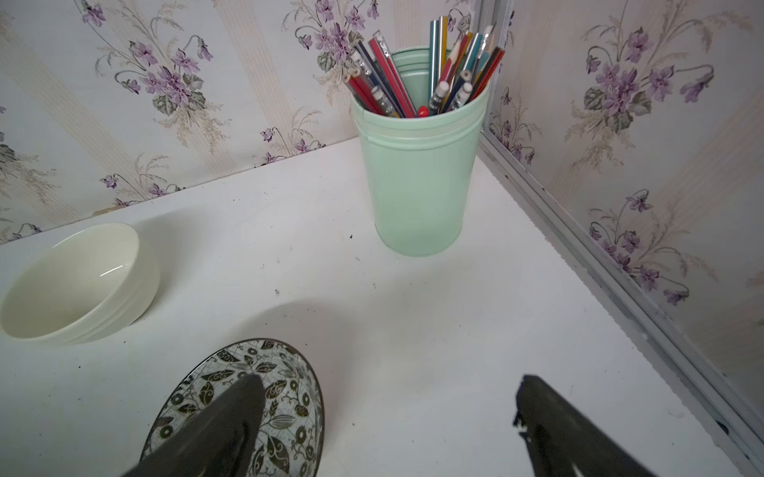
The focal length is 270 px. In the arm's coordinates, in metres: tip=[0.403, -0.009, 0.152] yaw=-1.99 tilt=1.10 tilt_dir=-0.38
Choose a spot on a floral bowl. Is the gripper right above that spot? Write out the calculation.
Floral bowl: pixel (286, 396)
Going straight down, the gripper lands at: (402, 423)
Offset right in the picture ≈ -0.095 m
Offset up in the picture ≈ 0.017 m
Picture right, in the arm's axes = (cos(yaw), sin(yaw)) = (cos(-1.99), sin(-1.99)) = (-0.407, -0.913)
Picture up, in the arm's axes = (-sin(yaw), cos(yaw)) = (0.913, -0.407)
Move = offset right × picture right + offset up × picture up = -0.095 × (-0.407, -0.913) + 0.017 × (0.913, -0.407) = (0.054, 0.080) m
Goal = tip + move = (0.403, -0.009) + (0.054, 0.080) = (0.457, 0.071) m
Distance to move = √(0.054² + 0.080²) = 0.097 m
Lined up (within 0.02 m)? 0.097 ≥ 0.02, so no
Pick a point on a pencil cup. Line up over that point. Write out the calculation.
Pencil cup: pixel (418, 165)
Going straight down, the gripper lands at: (402, 423)
Offset right in the picture ≈ 0.021 m
Offset up in the picture ≈ 0.144 m
Picture right, in the arm's axes = (cos(yaw), sin(yaw)) = (cos(-1.99), sin(-1.99)) = (-0.407, -0.913)
Picture up, in the arm's axes = (-sin(yaw), cos(yaw)) = (0.913, -0.407)
Move = offset right × picture right + offset up × picture up = 0.021 × (-0.407, -0.913) + 0.144 × (0.913, -0.407) = (0.123, -0.078) m
Goal = tip + move = (0.403, -0.009) + (0.123, -0.078) = (0.526, -0.087) m
Distance to move = √(0.123² + (-0.078)²) = 0.146 m
Already lined up (within 0.02 m)? 0.146 ≥ 0.02, so no
